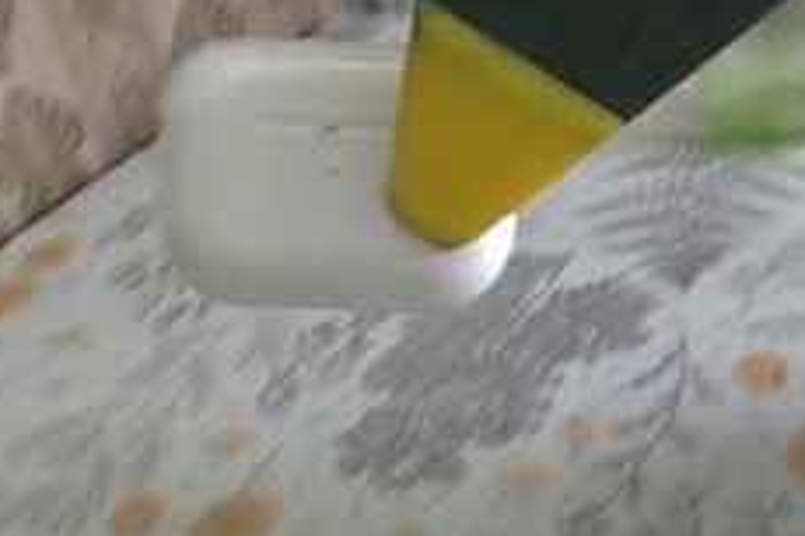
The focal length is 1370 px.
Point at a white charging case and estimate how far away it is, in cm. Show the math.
Location: (271, 127)
Opposite edges: (336, 43), (336, 306)
Size in the image = 306 - 43 = 263 px
True size ≈ 4.3 cm
Distance = focal length × true size / size in the image = 1370 × 4.3 / 263 = 22.4 cm
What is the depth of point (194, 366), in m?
0.547
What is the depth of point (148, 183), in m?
0.708
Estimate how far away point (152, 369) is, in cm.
55.0
